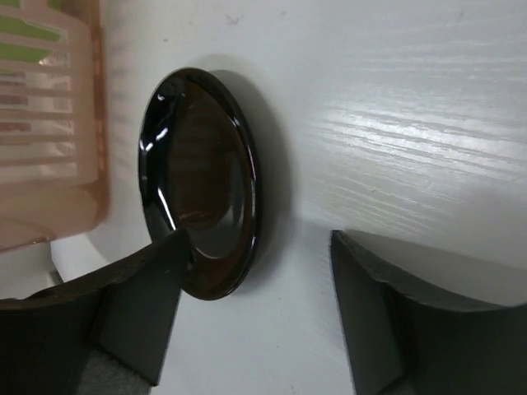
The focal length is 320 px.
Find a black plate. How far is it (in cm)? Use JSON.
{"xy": [198, 164], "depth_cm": 21.6}
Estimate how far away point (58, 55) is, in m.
0.311
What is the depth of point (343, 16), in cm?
13.5
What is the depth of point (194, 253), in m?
0.226
